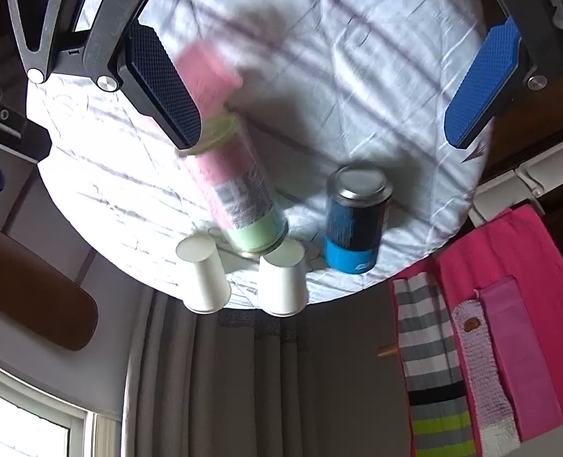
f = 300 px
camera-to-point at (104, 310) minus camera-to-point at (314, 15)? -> about 23 inches
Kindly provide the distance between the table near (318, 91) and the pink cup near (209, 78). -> about 4 inches
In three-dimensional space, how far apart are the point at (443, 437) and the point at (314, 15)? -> about 43 inches
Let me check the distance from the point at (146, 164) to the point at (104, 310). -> about 28 inches
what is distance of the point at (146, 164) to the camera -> about 12 inches
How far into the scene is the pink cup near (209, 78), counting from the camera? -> about 7 inches
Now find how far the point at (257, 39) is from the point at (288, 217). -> about 8 inches
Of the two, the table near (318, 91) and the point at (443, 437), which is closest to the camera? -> the table near (318, 91)
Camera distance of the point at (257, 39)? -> about 8 inches
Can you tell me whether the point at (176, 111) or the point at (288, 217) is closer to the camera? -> the point at (176, 111)
